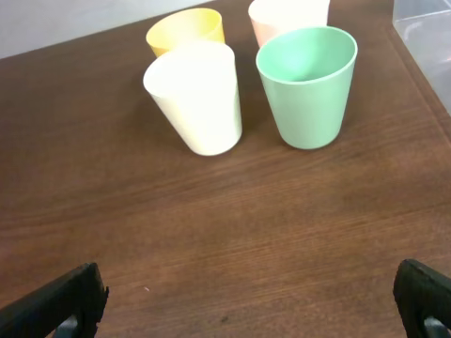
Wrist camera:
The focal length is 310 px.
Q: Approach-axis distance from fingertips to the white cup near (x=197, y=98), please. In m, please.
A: 0.165 m ahead.
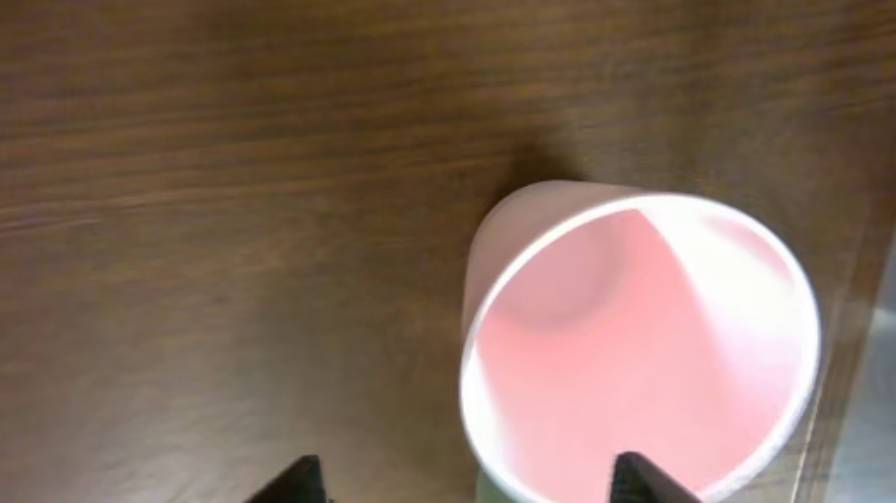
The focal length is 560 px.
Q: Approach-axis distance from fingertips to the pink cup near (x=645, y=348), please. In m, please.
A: 0.070 m ahead.
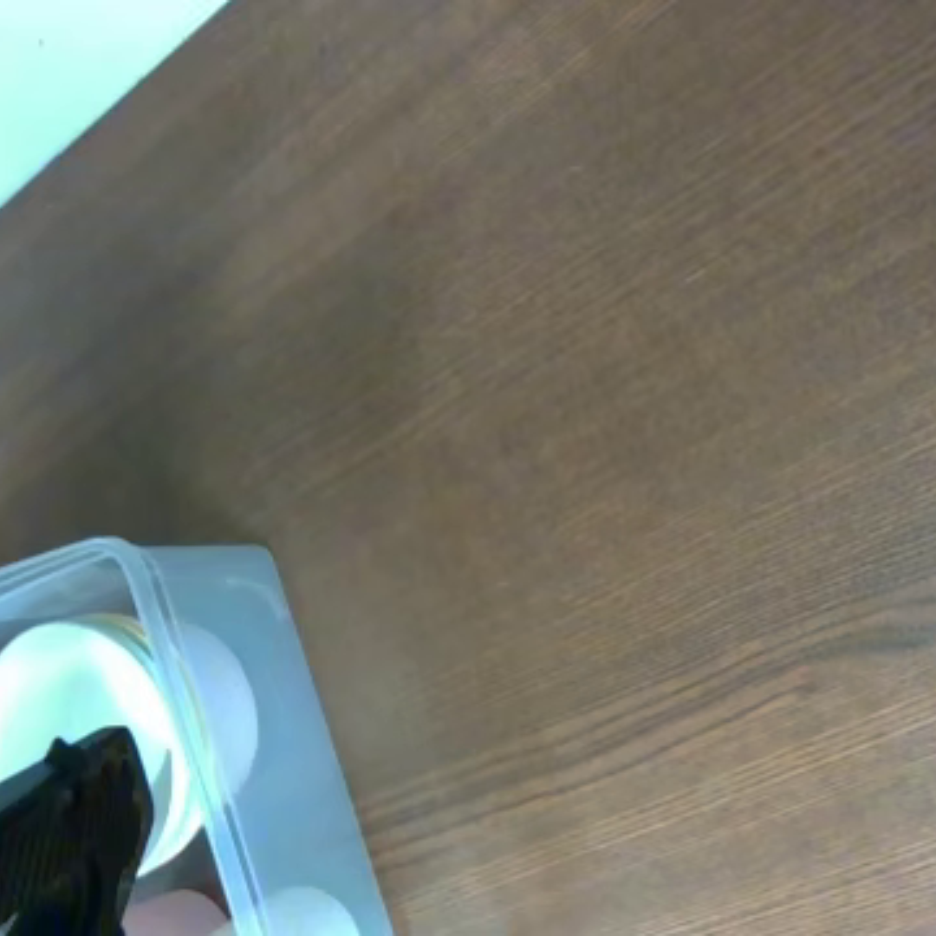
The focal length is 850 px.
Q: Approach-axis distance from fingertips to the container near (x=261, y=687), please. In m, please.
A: 0.224 m ahead.
